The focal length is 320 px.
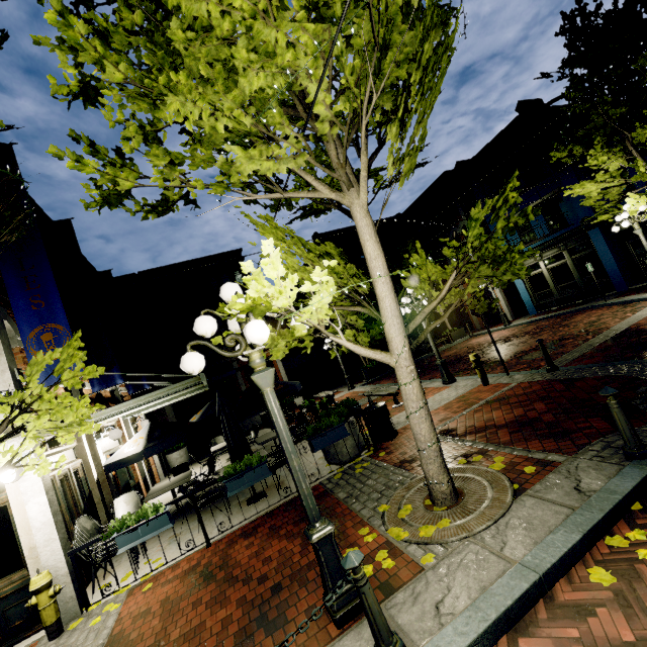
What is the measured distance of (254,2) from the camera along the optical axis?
275 centimetres

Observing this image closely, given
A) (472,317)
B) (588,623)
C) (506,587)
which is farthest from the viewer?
(472,317)

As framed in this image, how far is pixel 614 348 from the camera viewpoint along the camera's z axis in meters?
8.67

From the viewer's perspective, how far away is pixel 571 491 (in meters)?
3.77

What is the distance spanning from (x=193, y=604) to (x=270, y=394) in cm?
353

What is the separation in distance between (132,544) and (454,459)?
5.77 m

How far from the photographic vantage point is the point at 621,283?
653 inches

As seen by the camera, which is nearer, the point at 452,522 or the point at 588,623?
the point at 588,623

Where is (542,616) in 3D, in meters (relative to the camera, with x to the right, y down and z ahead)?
(1.82, 2.43, 2.69)

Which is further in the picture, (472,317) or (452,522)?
(472,317)

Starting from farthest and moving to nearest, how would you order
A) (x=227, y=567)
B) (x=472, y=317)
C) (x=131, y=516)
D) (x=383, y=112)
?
(x=472, y=317)
(x=131, y=516)
(x=227, y=567)
(x=383, y=112)

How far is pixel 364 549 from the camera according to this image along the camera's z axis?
424 centimetres

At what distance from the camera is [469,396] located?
9.03 m

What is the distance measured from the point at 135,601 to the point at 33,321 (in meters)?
5.24

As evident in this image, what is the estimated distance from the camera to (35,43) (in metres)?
2.85

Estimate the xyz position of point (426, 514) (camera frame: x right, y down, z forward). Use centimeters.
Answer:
(140, 260, 442)

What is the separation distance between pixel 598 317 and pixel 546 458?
1192 cm

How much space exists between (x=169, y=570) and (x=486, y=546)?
5.47 meters

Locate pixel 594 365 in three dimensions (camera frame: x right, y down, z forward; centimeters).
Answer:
(648, 100, 772)

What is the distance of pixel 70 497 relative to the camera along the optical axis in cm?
711

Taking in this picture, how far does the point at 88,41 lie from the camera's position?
9.36 feet

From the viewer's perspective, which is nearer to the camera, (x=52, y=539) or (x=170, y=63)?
(x=170, y=63)

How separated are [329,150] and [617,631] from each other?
5.33 metres
